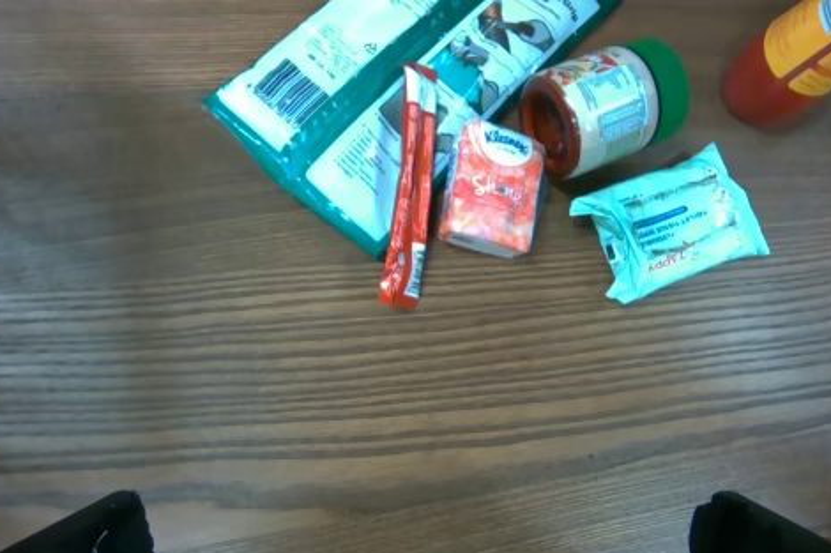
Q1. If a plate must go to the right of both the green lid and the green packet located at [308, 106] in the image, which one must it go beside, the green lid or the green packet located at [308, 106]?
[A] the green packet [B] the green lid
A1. B

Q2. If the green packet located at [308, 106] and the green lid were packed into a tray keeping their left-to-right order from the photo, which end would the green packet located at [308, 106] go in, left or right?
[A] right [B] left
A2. B

